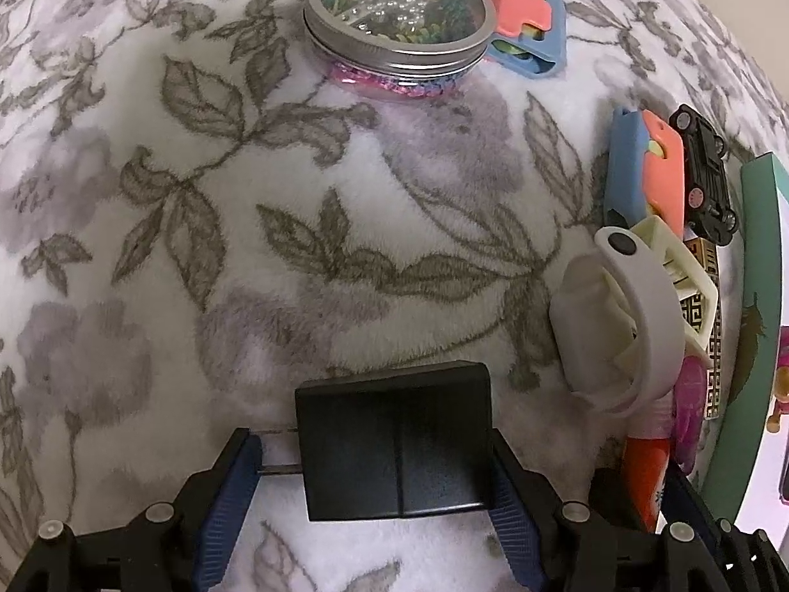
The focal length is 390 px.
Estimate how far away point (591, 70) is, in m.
0.141
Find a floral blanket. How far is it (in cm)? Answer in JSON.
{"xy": [109, 214], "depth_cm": 11.7}
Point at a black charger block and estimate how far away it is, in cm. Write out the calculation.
Pixel: (395, 444)
Edges: (299, 449), (492, 436)
Size in pixels = √((492 - 299)² + (449 - 436)²) = 193 px
True size ≈ 5.2 cm
Depth = focal length · true size / size in pixels = 390 · 5.2 / 193 = 10.5 cm
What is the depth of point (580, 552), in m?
0.060
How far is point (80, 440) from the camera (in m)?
0.112
